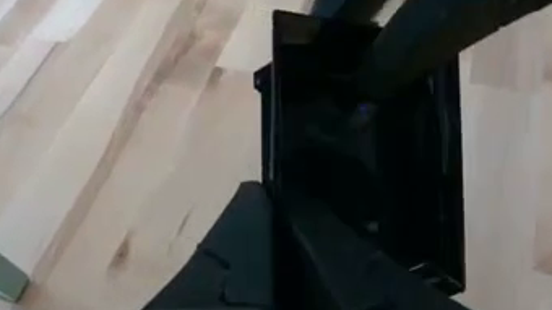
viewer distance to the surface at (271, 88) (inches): 4.7
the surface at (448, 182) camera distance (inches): 5.1
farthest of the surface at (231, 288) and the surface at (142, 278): surface at (142, 278)
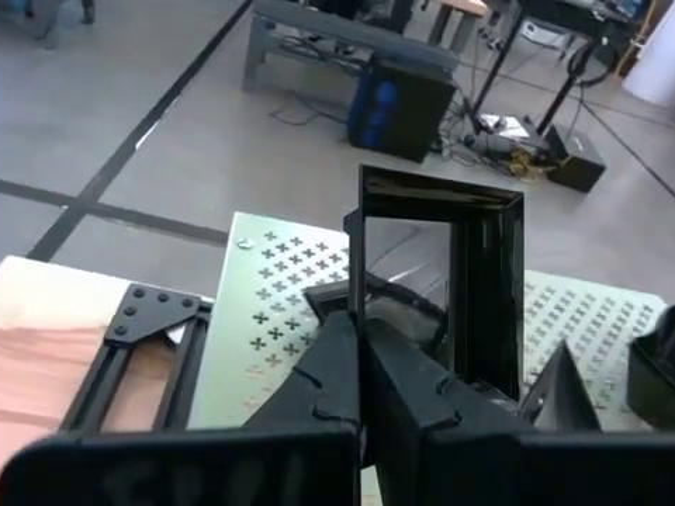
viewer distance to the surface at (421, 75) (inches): 94.3
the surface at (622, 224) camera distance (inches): 110.8
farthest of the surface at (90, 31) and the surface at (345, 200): surface at (90, 31)
